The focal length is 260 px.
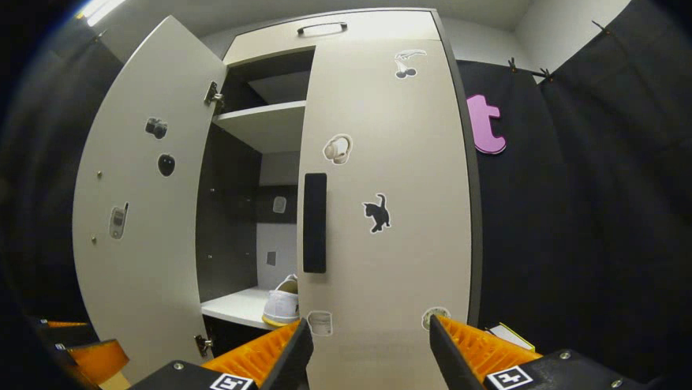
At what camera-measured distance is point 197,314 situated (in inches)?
15.49

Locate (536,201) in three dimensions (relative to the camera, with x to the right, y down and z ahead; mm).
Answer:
(686, 23, 726)

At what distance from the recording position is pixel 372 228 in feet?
1.141

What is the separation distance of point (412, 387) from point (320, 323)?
206 mm

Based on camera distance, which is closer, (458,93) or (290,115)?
(458,93)

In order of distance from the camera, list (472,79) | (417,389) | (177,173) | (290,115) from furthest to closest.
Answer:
(472,79), (290,115), (177,173), (417,389)

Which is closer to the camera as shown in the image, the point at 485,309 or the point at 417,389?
the point at 417,389

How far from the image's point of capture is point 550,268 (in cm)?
64.6

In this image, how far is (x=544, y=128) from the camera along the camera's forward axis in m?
0.771

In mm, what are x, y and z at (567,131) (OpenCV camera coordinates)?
(886, -305, 692)

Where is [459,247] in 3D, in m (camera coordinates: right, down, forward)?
(0.159, 0.084, 0.322)

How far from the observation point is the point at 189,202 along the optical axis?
0.423 m

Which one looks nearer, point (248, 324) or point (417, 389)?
point (417, 389)

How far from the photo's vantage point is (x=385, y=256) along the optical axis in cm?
33.8

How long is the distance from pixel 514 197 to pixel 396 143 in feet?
2.173

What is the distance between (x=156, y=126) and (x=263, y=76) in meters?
0.340

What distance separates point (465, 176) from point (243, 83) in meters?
0.588

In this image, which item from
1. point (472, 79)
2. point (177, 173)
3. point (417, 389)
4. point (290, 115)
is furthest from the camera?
point (472, 79)

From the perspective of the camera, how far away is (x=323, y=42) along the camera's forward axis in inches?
17.77

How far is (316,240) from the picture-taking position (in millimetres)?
318

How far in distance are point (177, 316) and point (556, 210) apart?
1.163 m

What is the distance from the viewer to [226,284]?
536mm

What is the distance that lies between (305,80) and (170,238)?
1.736 ft
